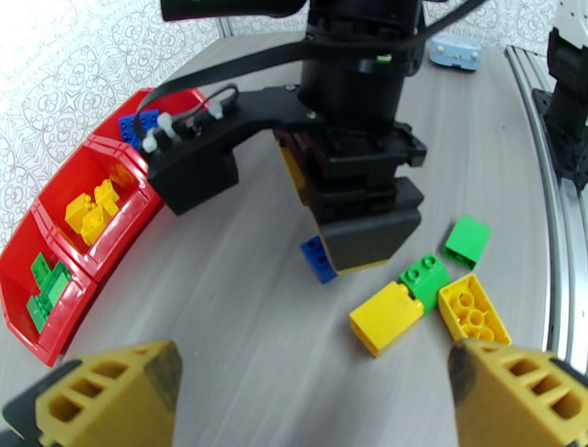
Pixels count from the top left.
**Question:** Would the fingertips end up beyond the yellow brick at (x=390, y=311) if the gripper moved forward exactly 43 mm?
**Answer:** No.

**Question:** If the camera stays put, does the yellow brick at (x=390, y=311) need to go right or left to end up horizontally centred?
**Answer:** left

**Question:** Does the green brick at (x=425, y=276) need to be pushed right or left to be horizontally centred in the photo?
**Answer:** left

**Question:** Would the gripper's fingertips be past the green brick at (x=425, y=276) after a 40 mm push forward?
**Answer:** No.

